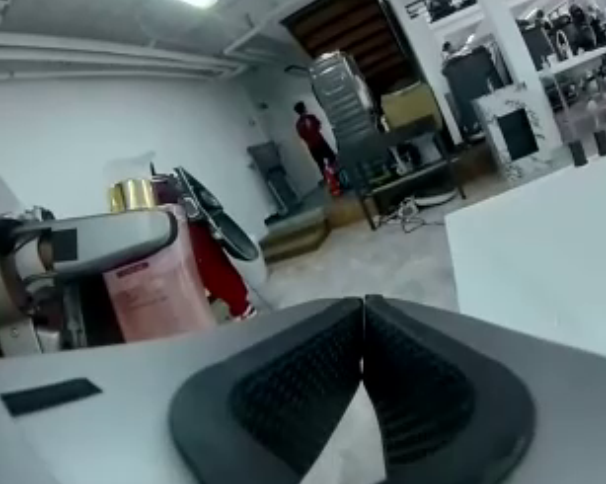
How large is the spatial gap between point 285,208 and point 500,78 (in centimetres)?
320.8

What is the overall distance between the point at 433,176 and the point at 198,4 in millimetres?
2839

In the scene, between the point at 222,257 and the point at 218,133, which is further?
the point at 218,133

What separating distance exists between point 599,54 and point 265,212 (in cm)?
432.0

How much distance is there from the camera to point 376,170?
126.05 inches

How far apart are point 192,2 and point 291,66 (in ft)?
8.387

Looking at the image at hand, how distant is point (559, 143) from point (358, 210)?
7.468 ft

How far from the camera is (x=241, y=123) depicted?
13.650 feet

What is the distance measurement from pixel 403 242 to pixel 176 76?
331.6cm

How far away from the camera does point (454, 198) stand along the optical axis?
256.1cm

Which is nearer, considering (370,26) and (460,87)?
(460,87)

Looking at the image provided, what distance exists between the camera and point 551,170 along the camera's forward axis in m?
1.895

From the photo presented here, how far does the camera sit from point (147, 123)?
9.884ft

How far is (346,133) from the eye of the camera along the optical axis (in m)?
3.270

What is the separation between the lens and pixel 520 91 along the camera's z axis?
6.064ft

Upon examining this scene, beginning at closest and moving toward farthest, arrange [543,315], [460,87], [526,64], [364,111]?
[543,315]
[526,64]
[460,87]
[364,111]

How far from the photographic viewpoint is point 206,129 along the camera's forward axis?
3.648m

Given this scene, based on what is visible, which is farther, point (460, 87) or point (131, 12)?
point (460, 87)

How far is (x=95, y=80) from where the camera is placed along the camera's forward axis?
2.567 meters

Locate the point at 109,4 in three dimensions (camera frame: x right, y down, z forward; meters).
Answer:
(-1.812, -1.855, 1.905)

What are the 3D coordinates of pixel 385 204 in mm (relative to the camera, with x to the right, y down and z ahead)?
(885, -382, 3129)

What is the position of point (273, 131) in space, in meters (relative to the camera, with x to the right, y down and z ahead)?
(-0.523, -1.747, 4.632)

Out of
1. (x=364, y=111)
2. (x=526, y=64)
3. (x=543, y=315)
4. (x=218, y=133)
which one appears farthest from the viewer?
(x=218, y=133)
